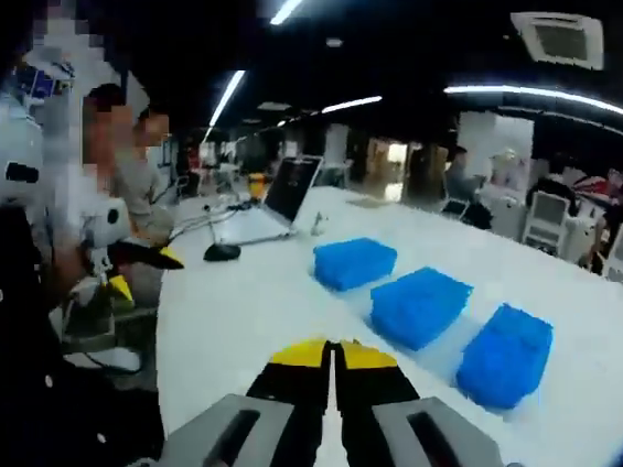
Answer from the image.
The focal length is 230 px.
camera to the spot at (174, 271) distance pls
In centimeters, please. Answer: Roughly 49.8cm
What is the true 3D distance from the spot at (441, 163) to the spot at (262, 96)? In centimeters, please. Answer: Roughly 395.2cm
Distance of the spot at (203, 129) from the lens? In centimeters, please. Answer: Roughly 470.8cm
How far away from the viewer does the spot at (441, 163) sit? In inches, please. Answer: Roughly 141.2in
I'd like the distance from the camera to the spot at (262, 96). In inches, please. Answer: Roughly 174.5in
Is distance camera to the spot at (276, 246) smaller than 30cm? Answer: No
